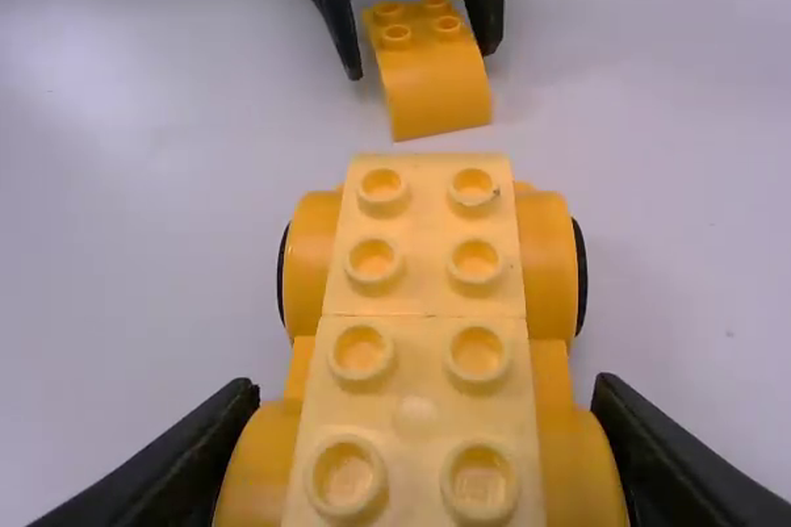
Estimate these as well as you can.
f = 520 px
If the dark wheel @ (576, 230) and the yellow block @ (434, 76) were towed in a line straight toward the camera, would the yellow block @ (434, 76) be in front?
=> no
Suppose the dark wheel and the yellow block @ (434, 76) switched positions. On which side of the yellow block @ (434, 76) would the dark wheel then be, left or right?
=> left
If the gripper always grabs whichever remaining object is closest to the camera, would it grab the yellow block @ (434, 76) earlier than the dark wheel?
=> no
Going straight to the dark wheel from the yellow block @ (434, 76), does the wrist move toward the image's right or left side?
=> right
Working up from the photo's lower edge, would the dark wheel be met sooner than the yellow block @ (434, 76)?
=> yes
